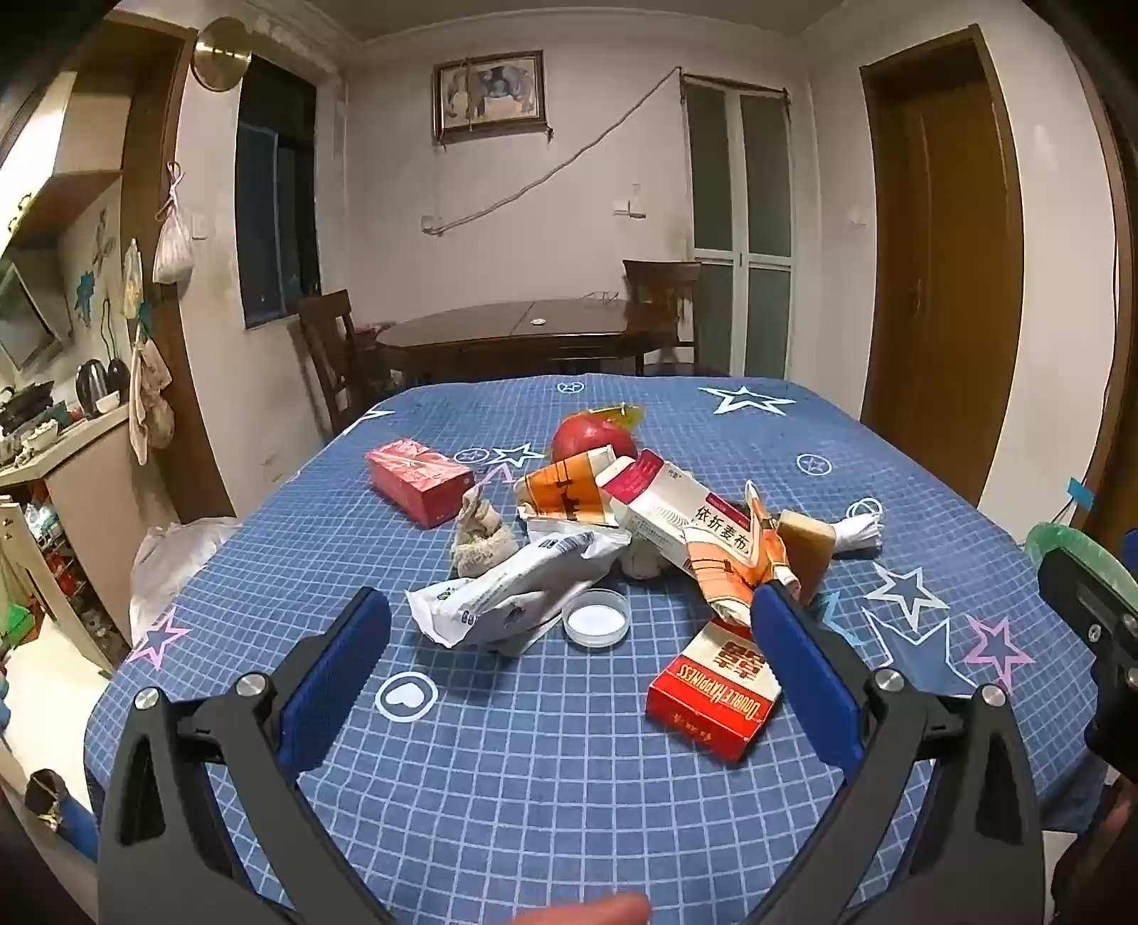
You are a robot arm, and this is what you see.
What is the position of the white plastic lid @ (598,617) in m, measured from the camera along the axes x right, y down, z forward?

[0.015, 0.086, 0.253]

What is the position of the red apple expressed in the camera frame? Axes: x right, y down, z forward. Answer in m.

[0.007, -0.035, 0.372]

